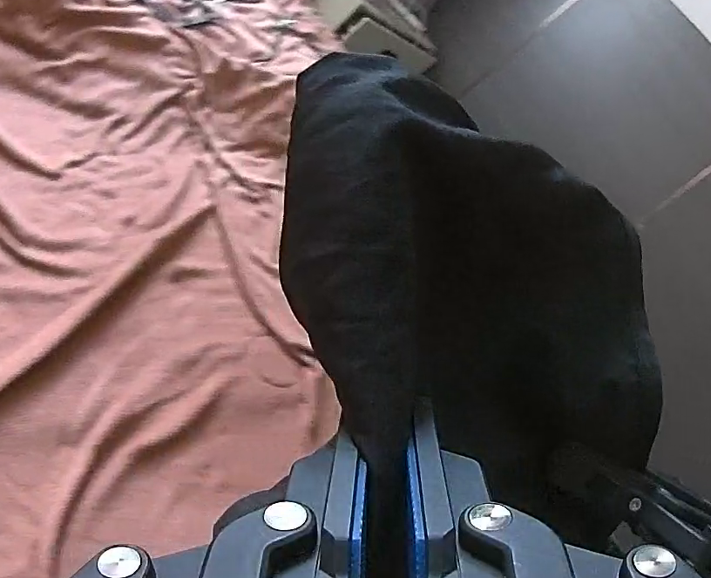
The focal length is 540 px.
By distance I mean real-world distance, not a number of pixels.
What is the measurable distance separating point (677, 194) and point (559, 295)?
4.661 ft

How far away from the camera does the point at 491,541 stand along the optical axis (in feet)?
0.23

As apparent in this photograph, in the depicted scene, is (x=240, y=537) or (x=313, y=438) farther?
(x=313, y=438)

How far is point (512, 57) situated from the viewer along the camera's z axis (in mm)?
1543

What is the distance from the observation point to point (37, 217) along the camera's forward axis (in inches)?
13.66

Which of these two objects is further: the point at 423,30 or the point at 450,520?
the point at 423,30

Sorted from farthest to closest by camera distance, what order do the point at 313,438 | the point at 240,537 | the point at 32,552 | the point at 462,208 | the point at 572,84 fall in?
the point at 572,84, the point at 313,438, the point at 32,552, the point at 462,208, the point at 240,537

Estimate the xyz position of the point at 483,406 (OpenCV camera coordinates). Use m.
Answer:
(0.037, 0.035, 0.149)

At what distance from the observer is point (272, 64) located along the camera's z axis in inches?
26.59

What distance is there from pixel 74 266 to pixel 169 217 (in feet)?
0.37

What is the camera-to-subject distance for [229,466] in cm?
35.2

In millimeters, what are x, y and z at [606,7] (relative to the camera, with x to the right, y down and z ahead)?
(773, -867, 1336)

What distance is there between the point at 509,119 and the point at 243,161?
124.3cm

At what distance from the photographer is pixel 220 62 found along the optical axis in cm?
57.6

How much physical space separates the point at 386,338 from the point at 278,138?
549 mm

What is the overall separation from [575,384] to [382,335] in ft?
0.25

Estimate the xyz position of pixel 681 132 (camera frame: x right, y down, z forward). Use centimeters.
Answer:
(91.8, -43.3, 124.1)

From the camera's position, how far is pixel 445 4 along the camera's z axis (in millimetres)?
1662

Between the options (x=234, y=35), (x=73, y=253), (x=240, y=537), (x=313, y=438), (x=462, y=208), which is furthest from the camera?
(x=234, y=35)

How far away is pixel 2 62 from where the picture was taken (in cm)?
36.8

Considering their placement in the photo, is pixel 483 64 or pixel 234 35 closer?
pixel 234 35

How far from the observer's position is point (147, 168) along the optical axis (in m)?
0.46

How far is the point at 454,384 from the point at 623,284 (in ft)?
0.21
